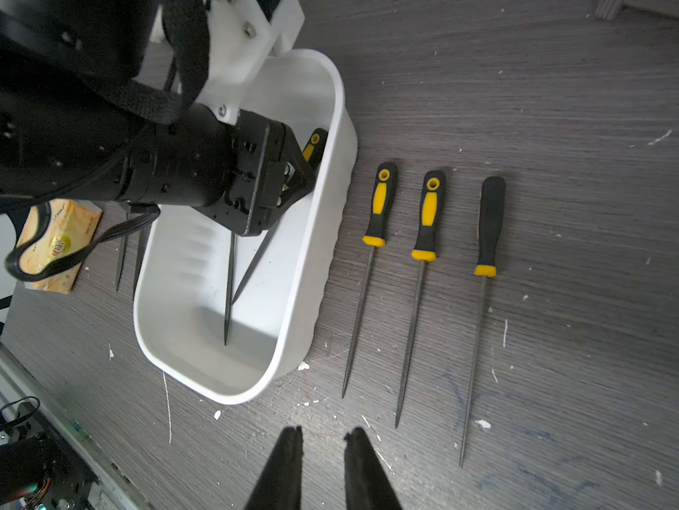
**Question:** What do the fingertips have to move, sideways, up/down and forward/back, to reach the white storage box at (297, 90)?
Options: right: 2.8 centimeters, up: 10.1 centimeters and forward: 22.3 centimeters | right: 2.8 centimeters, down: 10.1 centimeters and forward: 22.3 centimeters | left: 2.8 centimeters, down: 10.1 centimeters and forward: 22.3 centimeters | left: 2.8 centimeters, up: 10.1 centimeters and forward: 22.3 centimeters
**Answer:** left: 2.8 centimeters, up: 10.1 centimeters and forward: 22.3 centimeters

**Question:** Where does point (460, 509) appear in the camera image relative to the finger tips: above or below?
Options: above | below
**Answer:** below

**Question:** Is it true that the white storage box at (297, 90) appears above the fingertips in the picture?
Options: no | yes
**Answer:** yes

